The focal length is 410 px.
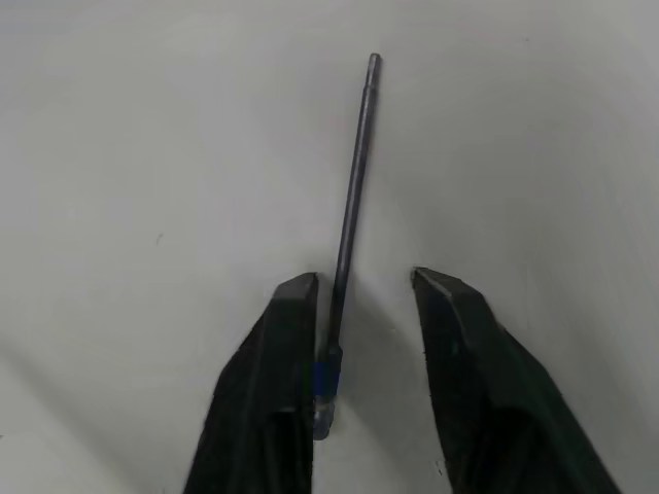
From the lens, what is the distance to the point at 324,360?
10.1 centimetres

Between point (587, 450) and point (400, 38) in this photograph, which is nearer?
point (587, 450)

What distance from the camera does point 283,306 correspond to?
0.248 ft

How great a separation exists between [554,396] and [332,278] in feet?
0.183

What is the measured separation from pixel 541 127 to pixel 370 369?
2.93 inches

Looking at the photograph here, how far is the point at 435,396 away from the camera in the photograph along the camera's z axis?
8.4cm

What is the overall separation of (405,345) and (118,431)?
3.25 inches

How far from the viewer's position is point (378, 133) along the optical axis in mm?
102

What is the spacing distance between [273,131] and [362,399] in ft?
0.238

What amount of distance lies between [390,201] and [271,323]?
1.86 inches

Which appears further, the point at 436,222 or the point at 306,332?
the point at 436,222

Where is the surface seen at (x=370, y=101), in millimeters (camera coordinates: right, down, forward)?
(11, -36, 101)

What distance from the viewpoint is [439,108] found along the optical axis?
10.1cm

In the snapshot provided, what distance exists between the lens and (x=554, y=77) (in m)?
0.099

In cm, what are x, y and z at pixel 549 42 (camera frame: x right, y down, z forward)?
(5.5, -5.0, 9.9)

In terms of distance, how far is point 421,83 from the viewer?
0.100 m

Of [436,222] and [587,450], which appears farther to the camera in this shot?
[436,222]

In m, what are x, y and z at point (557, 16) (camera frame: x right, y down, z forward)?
(0.056, -0.056, 0.098)

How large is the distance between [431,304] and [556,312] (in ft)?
0.130

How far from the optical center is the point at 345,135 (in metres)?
0.103

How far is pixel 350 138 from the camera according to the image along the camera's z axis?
103 millimetres
